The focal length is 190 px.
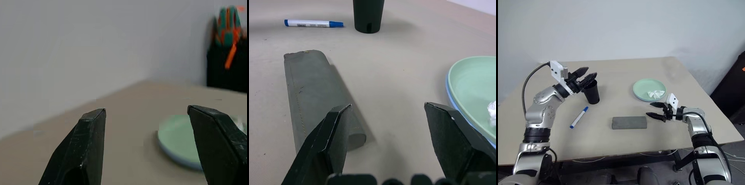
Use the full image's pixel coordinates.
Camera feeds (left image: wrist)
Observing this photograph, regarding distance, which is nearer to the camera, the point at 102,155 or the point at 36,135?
the point at 102,155

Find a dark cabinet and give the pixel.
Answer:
(245,64)

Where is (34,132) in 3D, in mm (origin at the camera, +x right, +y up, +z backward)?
(-248, -113, -542)

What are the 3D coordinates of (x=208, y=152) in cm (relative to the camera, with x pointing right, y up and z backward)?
(3.6, -2.5, -8.0)

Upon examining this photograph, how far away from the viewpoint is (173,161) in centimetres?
37.3

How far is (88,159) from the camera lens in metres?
0.06

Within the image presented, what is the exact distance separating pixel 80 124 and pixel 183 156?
12.96 inches

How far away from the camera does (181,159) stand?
360mm

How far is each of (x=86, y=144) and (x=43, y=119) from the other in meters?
0.60

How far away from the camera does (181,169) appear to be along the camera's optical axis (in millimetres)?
352

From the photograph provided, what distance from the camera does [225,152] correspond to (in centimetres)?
6.7

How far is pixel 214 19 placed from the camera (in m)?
1.21

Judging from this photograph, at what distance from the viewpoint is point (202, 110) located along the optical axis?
89mm

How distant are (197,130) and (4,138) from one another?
57.3 cm

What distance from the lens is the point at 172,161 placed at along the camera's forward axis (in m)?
0.38

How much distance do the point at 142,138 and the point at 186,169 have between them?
0.14 meters

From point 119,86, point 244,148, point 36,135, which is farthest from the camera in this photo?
point 119,86
